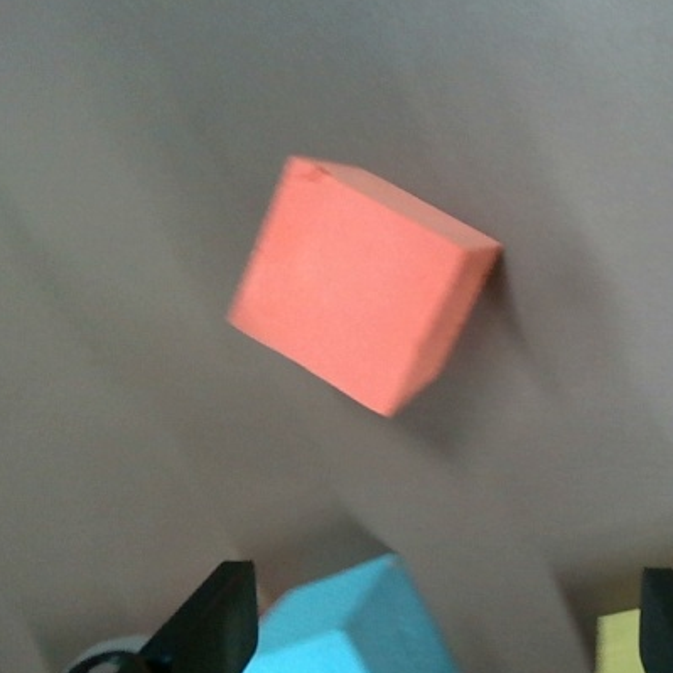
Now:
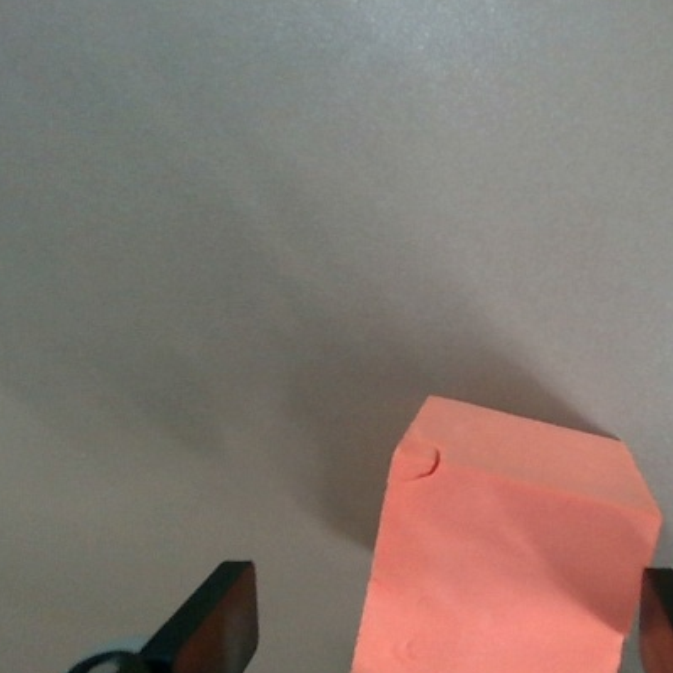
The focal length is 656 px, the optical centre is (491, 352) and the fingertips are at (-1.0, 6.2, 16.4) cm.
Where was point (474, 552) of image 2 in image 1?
[335, 242]
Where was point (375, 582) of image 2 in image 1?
[257, 251]
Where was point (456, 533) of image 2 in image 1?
[323, 227]
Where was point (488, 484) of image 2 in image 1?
[356, 200]
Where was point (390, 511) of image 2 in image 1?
[278, 200]
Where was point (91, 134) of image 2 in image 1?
out of view
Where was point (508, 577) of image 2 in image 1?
[355, 262]
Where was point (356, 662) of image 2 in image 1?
[232, 310]
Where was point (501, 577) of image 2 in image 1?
[350, 262]
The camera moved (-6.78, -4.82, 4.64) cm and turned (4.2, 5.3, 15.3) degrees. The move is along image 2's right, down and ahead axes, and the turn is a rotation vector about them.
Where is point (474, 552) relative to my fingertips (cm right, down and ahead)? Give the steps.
Match in image 1: (335, 242)
Lens distortion: small
Without the rotation = (335, 242) rotated by (-4.2, -5.3, -15.3) degrees = (253, 342)
Shift in x = 253 - 474 = -221 px
Pixels from centre = 253 - 491 = -238 px
Depth = (focal length × move right - pixels from centre × move ahead) / shift = (656 × (-6.78) - (-238) × 4.64) / (-221) = (-4447.68 - (-1104.32)) / (-221) = -3343.36 / (-221) = 15.1 cm
Right of the camera = (x - centre x) × depth / focal length = (474 - 491) × 15.1 / 656 = -0.4 cm
Down from the camera = (y - centre y) × depth / focal length = (552 - 352) × 15.1 / 656 = 4.6 cm
Offset = (right, down, depth) - fingertips = (-0.4, 4.6, 15.1) - (-1.0, 6.2, 16.4) = (0.6, -1.6, -1.3) cm
Between the fingers? maybe
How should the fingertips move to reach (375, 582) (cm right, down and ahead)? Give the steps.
Match in image 1: (257, 251)
Lens distortion: small
Without the rotation = (257, 251) rotated by (-4.2, -5.3, -15.3) degrees = (175, 372)
Shift in y = 372 - 582 = -210 px
Pixels from centre = 372 - 352 = 20 px
Depth = (focal length × move down - pixels from centre × move ahead) / shift = (656 × (-4.82) - 20 × 4.64) / (-210) = (-3161.92 - 92.8) / (-210) = -3254.72 / (-210) = 15.5 cm
Right of the camera = (x - centre x) × depth / focal length = (375 - 491) × 15.5 / 656 = -2.7 cm
Down from the camera = (y - centre y) × depth / focal length = (582 - 352) × 15.5 / 656 = 5.4 cm
Offset = (right, down, depth) - fingertips = (-2.7, 5.4, 15.5) - (-1.0, 6.2, 16.4) = (-1.7, -0.8, -0.9) cm
Between the fingers? yes
